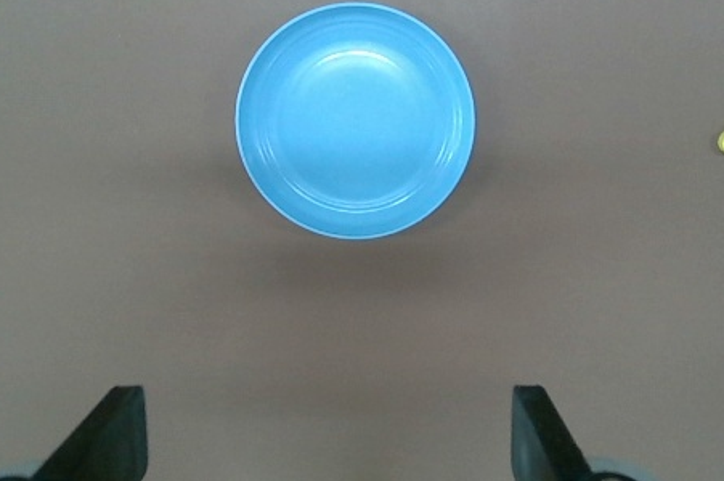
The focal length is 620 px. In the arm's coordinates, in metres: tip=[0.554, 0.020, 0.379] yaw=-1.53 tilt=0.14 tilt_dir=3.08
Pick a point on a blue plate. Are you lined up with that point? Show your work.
Blue plate: at (355, 108)
Where the gripper would land: (363, 135)
Gap right in the image: about -0.006 m
Gap up in the image: about 0.023 m
Image right, in the arm's axes = (cos(yaw), sin(yaw)) = (cos(-1.53), sin(-1.53)) = (0.041, -0.999)
Image up, in the arm's axes = (-sin(yaw), cos(yaw)) = (0.999, 0.041)
Move = gap right * image right + gap up * image up = -0.006 * (0.041, -0.999) + 0.023 * (0.999, 0.041) = (0.023, 0.007) m
Goal = tip + move = (0.554, 0.020) + (0.023, 0.007) = (0.577, 0.027) m
Distance to move = sqrt(0.023^2 + 0.007^2) = 0.024 m
Lined up (within 0.02 m)? 0.024 >= 0.02, so no
